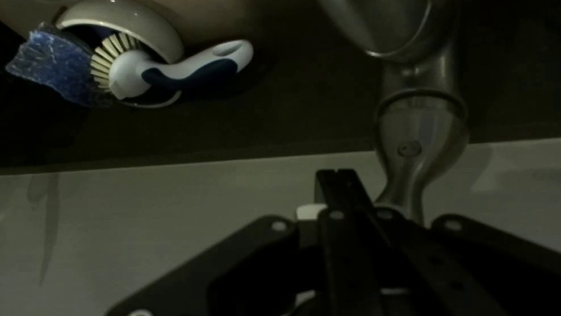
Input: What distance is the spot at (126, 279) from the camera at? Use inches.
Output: 15.7
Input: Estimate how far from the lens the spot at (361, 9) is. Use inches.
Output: 5.0
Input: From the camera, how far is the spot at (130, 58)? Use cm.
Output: 38.6
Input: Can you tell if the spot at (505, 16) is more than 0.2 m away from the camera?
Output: yes
